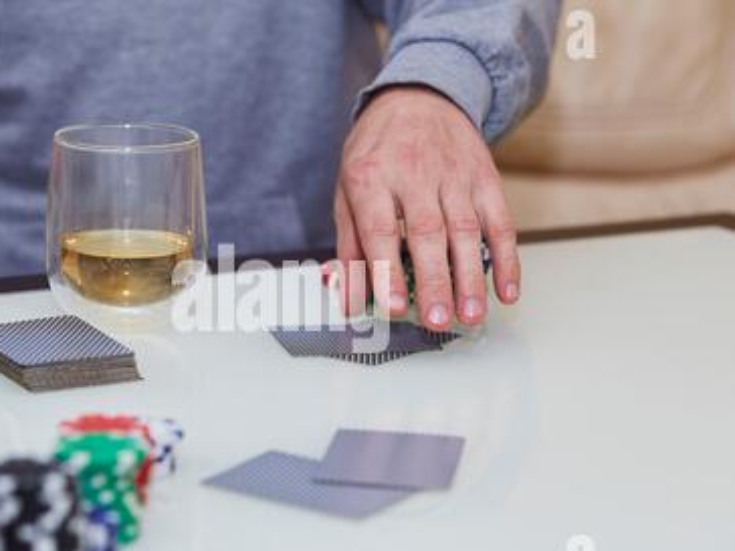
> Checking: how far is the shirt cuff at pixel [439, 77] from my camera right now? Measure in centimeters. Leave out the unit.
143.3
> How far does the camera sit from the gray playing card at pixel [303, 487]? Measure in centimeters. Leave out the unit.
103.6
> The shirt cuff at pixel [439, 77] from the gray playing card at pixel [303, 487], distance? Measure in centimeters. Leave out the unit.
46.7
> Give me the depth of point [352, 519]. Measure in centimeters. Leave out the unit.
100.7
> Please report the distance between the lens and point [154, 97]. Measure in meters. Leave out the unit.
1.640
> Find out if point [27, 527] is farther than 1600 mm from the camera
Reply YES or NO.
NO.
